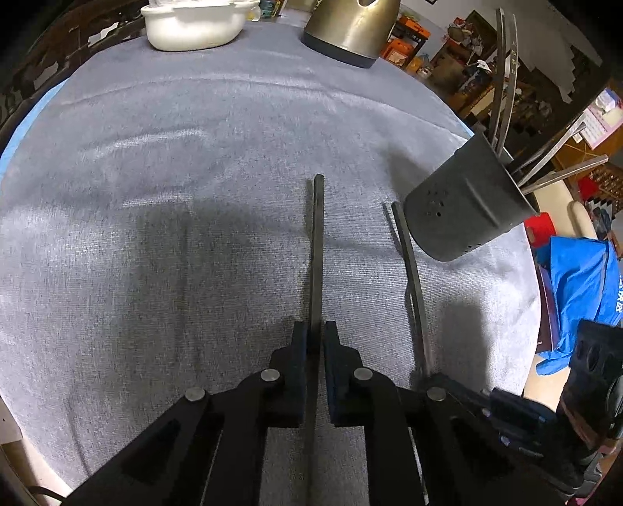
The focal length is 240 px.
distance camera the spot at column 478, row 195
Use metres. Digits only.
0.123
What's the z-distance of the spot at column 183, row 274 from the camera, in metres? Digits only.
0.116
From the camera's point of view, is the spot at column 146, row 174 or the spot at column 130, row 329 farther away?
spot at column 146, row 174
I need to know: is the spot at column 330, row 196 over 0.23 m from the camera?
no
Camera distance of the spot at column 236, row 75, in metres? Digits only.
0.194
What distance is the spot at column 272, row 241 from the camera at, in metres? Digits only.
0.141
